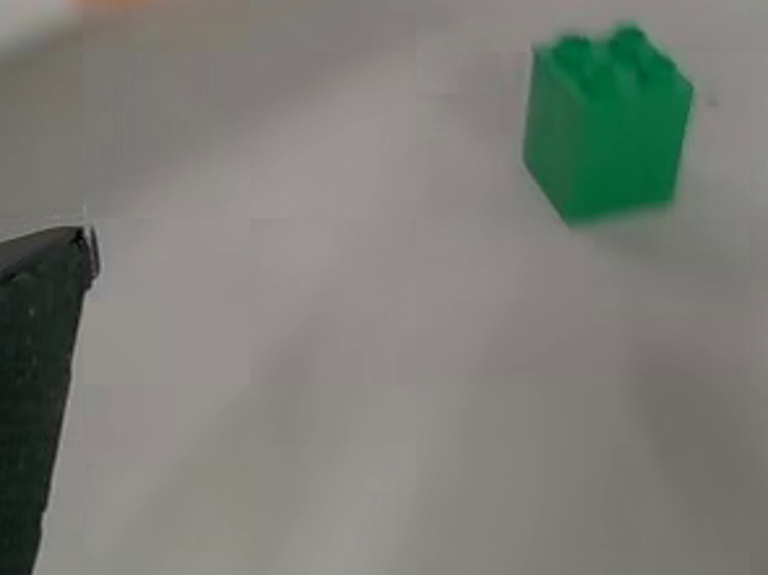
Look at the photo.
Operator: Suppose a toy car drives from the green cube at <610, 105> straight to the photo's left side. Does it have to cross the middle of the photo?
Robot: Yes.
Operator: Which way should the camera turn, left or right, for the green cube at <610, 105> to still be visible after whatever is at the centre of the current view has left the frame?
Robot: Right.
